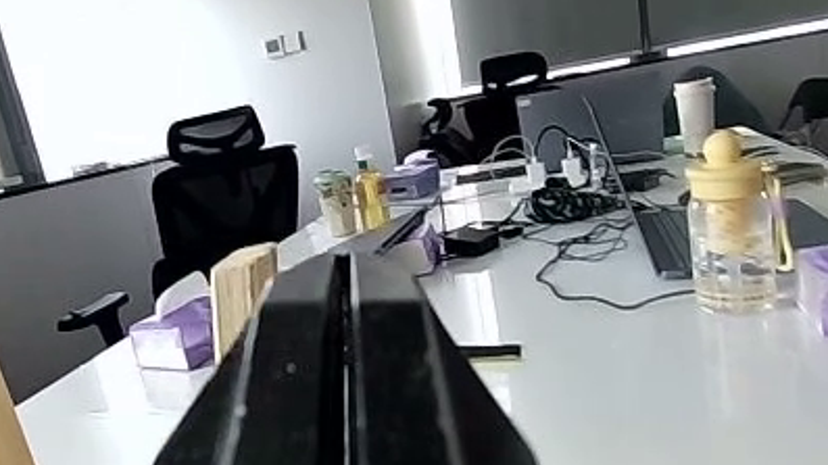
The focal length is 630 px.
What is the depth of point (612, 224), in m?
1.074
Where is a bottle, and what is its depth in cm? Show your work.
Location: (737, 213)
Opposite edges: (731, 133), (746, 311)
Span in pixels = sqrt((746 - 731)^2 + (311 - 133)^2) = 179 px
Actual span: about 18.7 cm
Distance = focal length * actual span / span in pixels = 630 * 18.7 / 179 = 65.8 cm
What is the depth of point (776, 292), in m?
0.669
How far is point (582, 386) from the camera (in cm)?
57.8
